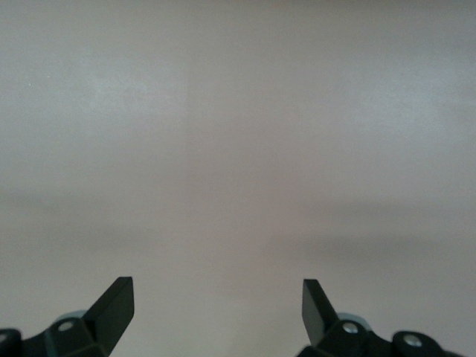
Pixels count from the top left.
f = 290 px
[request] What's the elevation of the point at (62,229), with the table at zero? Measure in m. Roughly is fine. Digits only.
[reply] 0.00
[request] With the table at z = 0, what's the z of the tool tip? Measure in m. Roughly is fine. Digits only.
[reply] 0.39
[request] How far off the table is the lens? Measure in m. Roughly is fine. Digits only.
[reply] 0.54
